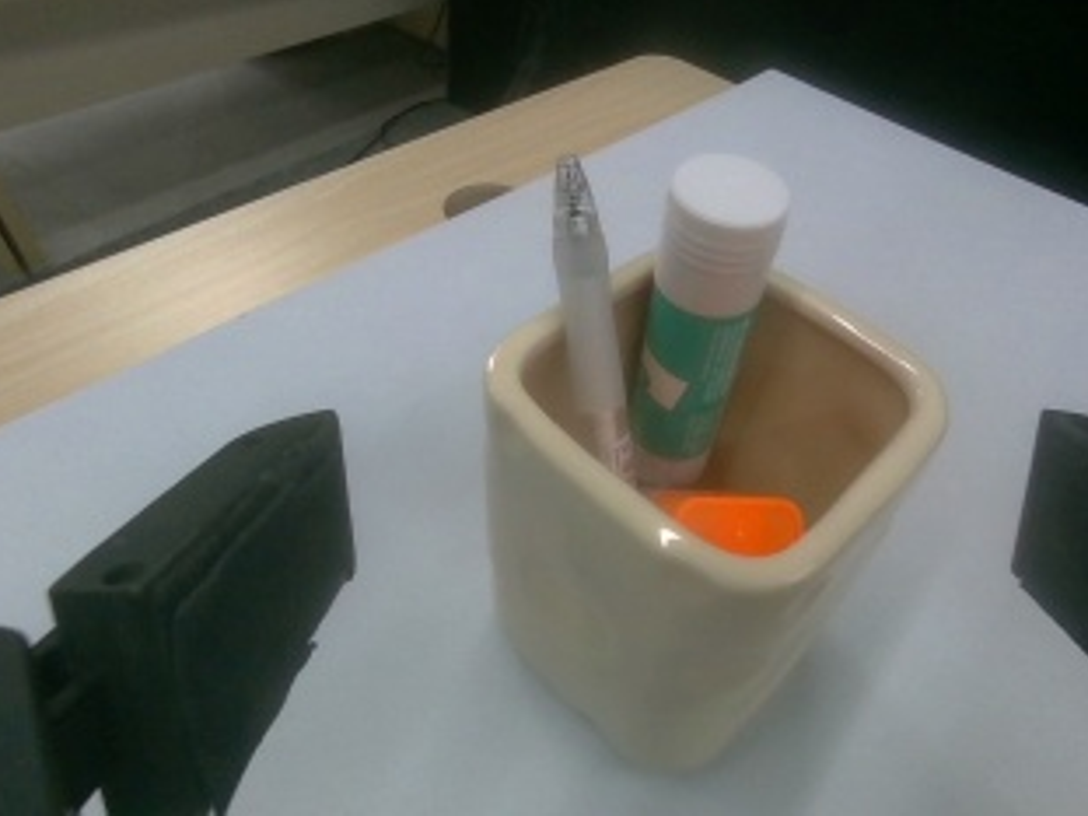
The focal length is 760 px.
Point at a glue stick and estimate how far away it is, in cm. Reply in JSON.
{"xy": [725, 194], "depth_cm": 15.5}
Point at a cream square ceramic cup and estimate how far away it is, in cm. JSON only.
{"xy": [659, 625], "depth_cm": 14.5}
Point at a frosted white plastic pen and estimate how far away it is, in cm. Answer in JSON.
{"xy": [582, 260], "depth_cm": 15.9}
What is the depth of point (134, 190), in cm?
150.2
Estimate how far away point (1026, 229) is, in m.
0.421
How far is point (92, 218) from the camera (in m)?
1.433
